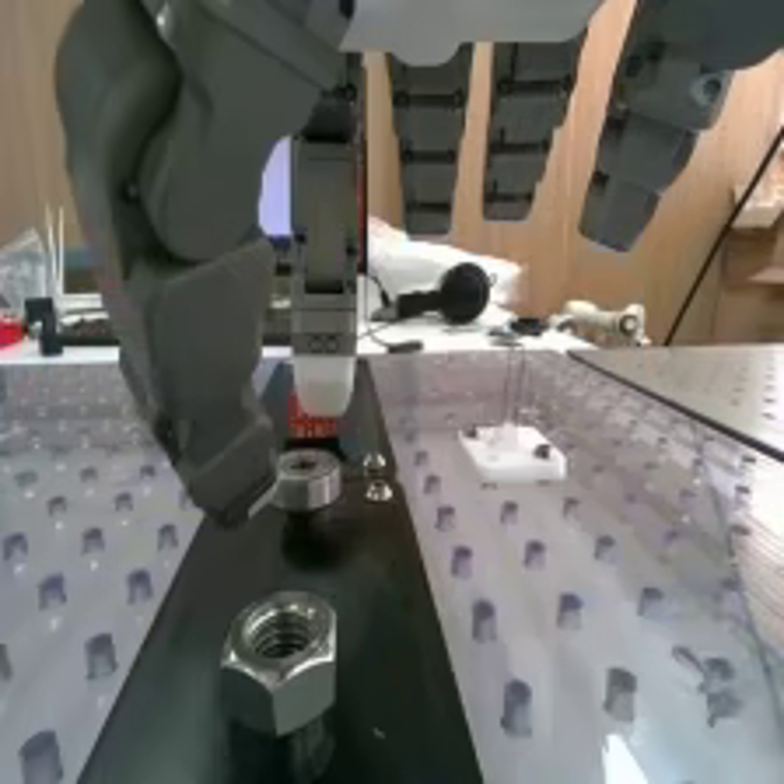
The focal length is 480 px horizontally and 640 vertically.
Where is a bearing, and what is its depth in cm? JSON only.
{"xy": [306, 477], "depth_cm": 14.1}
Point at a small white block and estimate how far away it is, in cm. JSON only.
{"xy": [512, 456], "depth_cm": 20.2}
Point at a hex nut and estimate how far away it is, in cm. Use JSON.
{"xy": [281, 663], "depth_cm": 7.5}
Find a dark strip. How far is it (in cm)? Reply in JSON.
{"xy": [404, 701], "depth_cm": 9.3}
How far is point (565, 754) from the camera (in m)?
0.093
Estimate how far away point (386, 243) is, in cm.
108.0
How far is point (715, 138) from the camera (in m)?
2.756
